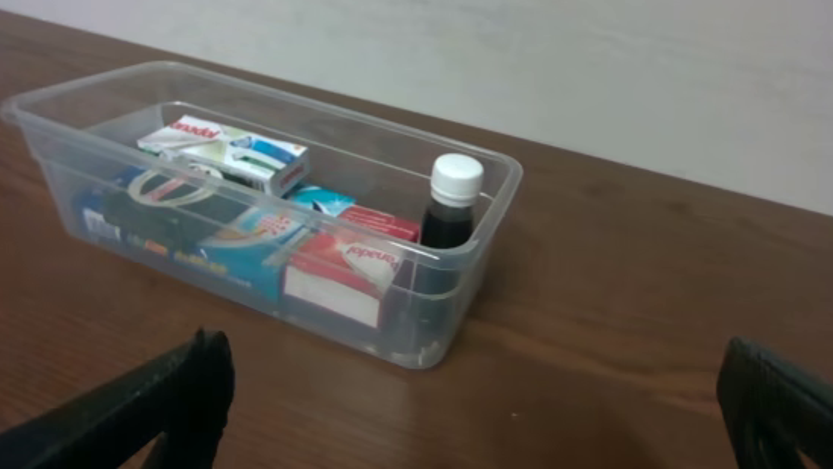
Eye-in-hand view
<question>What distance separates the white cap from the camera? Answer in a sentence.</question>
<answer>The depth is 28.2 cm.</answer>
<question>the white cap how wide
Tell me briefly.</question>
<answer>Somewhere near 2.8 cm.</answer>
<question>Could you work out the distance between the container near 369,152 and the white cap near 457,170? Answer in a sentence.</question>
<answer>It's about 12.0 cm.</answer>
